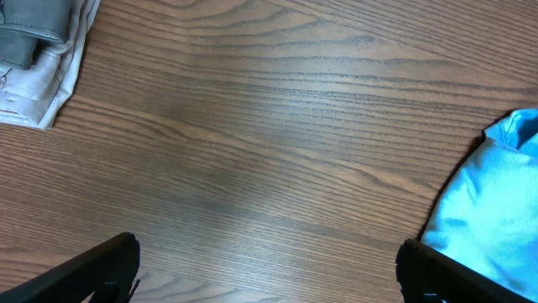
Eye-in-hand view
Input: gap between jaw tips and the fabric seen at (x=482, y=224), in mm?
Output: 293 millimeters
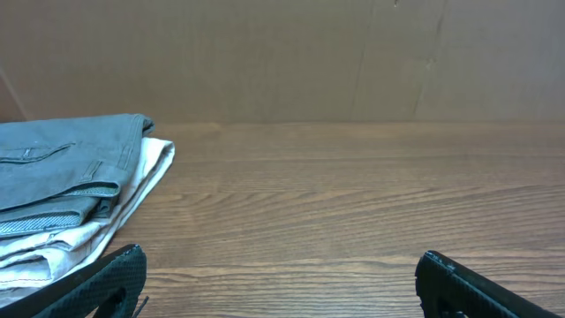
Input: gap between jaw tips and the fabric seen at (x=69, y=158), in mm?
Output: 328 millimeters
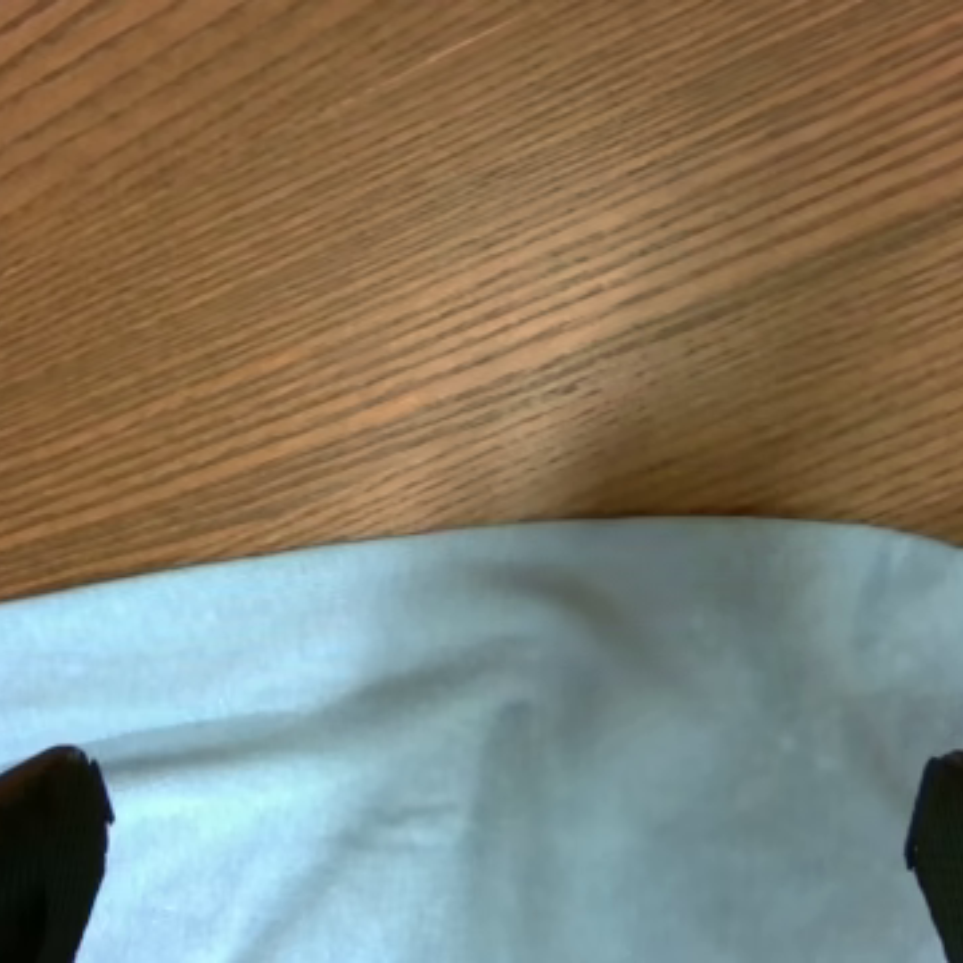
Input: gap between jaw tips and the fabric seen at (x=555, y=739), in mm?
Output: 135 millimeters
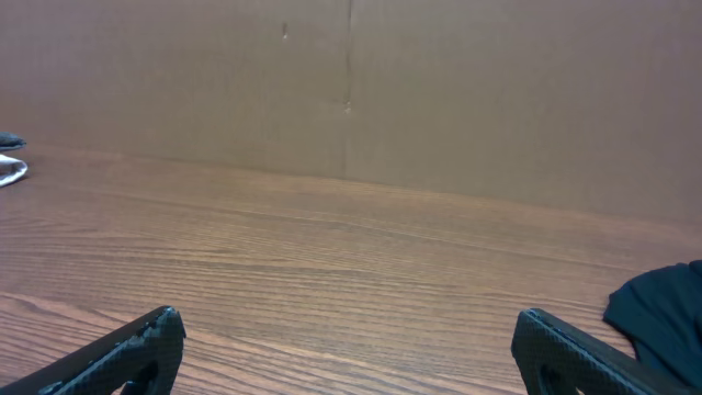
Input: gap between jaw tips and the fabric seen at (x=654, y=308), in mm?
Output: 429 millimeters
